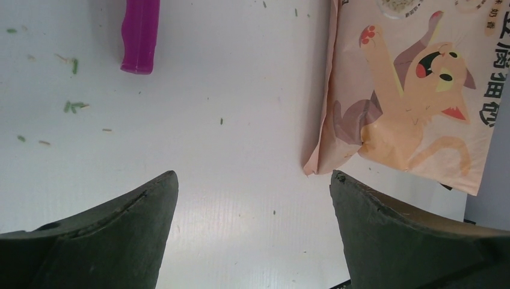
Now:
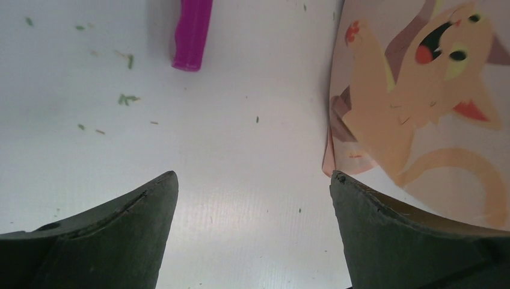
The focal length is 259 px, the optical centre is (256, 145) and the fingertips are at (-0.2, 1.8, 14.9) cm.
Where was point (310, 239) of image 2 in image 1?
[287, 241]
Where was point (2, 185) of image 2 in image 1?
out of view
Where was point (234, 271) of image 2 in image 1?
[207, 279]
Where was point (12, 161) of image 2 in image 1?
out of view
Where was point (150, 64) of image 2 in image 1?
[97, 68]
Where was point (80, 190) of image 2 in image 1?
[25, 207]
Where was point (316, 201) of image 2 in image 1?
[290, 203]
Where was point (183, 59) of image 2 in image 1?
[132, 61]
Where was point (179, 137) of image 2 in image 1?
[136, 144]
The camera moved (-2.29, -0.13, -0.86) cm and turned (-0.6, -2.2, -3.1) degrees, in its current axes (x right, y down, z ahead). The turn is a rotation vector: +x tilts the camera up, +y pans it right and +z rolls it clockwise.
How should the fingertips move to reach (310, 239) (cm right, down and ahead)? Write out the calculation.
Match in image 1: (287, 241)
Lens distortion: small
Without the rotation = (287, 241) rotated by (0.6, 2.2, 3.1) degrees = (292, 240)
Parallax in x = 292 - 310 = -18 px
Pixels from centre = 292 - 256 = 36 px
Depth = (focal length * move right - pixels from centre * move ahead) / parallax = (259 * (-2.29) - 36 * (-0.86)) / (-18) = (-593.11 - (-30.96)) / (-18) = -562.15 / (-18) = 31.2 cm
Right of the camera = (x - centre x) * depth / focal length = (310 - 256) * 31.2 / 259 = 6.5 cm
Down from the camera = (y - centre y) * depth / focal length = (239 - 145) * 31.2 / 259 = 11.3 cm
Offset = (right, down, depth) - fingertips = (6.5, 11.3, 31.2) - (-0.2, 1.8, 14.9) = (6.7, 9.5, 16.3) cm
Between the fingers? no
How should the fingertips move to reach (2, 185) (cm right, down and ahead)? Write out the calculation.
Match in image 1: out of view, so can't triangulate
Estimated depth: about 16.8 cm
Right of the camera = (x - centre x) * depth / focal length = (2 - 256) * 16.8 / 259 = -16.5 cm
Down from the camera = (y - centre y) * depth / focal length = (185 - 145) * 16.8 / 259 = 2.6 cm
Offset = (right, down, depth) - fingertips = (-16.5, 2.6, 16.8) - (-0.2, 1.8, 14.9) = (-16.3, 0.8, 1.9) cm
Between the fingers? no
